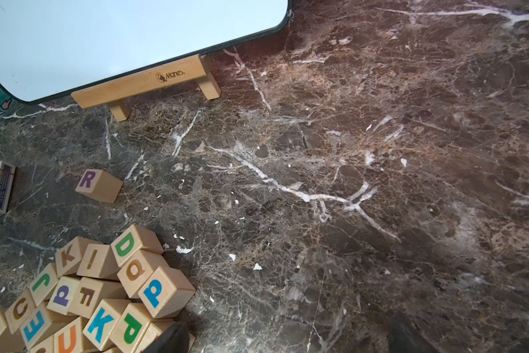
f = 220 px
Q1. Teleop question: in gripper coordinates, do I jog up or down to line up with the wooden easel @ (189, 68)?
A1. up

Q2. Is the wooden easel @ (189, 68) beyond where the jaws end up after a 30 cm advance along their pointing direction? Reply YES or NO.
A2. NO

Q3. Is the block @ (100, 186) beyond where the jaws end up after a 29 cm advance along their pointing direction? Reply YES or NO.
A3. NO

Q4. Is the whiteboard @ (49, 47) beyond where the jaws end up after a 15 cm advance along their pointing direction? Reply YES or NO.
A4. YES

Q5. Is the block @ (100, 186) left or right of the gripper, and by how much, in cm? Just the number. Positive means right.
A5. -22.3

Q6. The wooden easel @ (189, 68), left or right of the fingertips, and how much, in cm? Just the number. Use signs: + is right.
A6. -11.3

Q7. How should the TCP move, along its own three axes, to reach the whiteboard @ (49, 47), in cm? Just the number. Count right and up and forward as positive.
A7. (-29.1, 12.7, 26.0)

